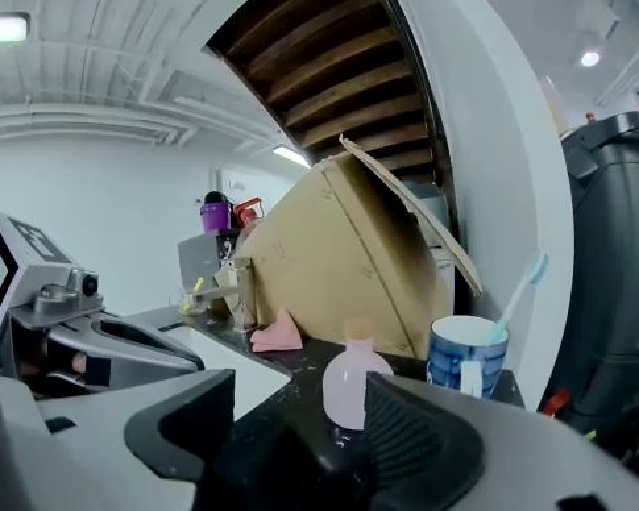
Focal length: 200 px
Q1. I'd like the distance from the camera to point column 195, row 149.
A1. About 90.1 inches.

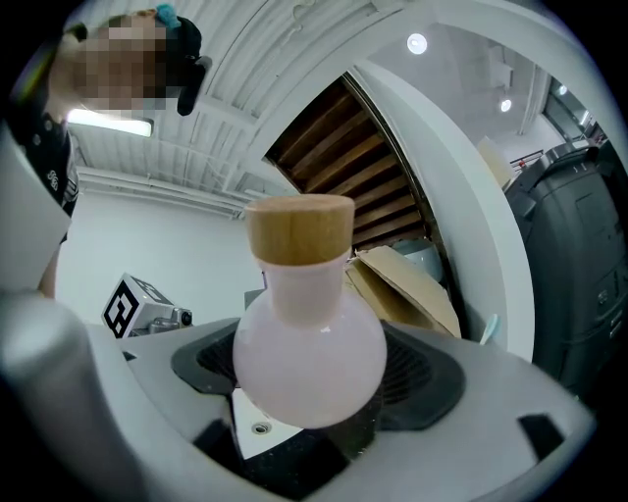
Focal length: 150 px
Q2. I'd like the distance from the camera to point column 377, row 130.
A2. About 50.7 inches.

